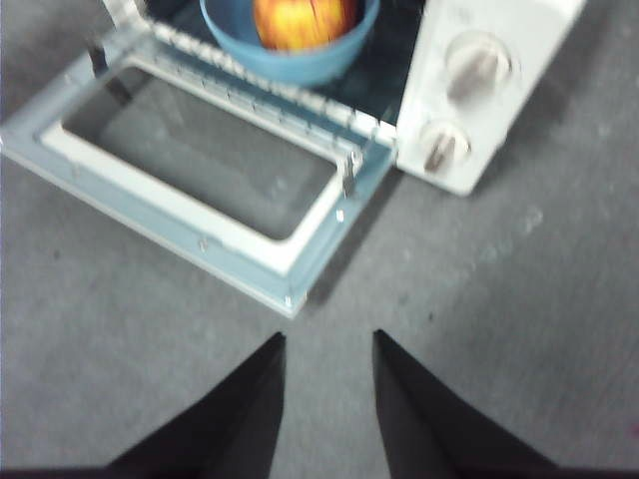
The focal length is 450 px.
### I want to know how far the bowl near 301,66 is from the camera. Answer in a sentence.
Measured from the camera, the bowl near 301,66 is 29.5cm away.

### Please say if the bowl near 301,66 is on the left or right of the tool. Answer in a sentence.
Relative to the end effector, the bowl near 301,66 falls on the left.

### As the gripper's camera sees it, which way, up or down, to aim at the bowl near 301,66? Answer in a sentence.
Going by the hand-eye camera, the hand must shift toward the bowl near 301,66 up.

